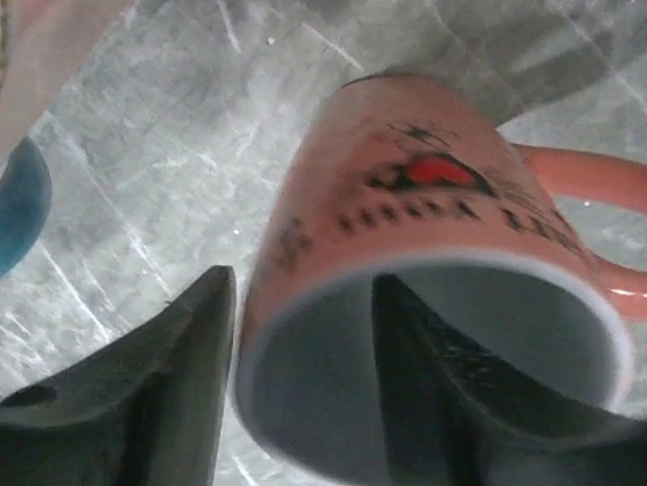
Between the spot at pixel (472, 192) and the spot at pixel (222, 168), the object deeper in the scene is the spot at pixel (222, 168).
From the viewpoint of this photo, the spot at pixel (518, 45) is 160 millimeters away.
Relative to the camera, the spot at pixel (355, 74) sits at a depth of 169 millimeters.
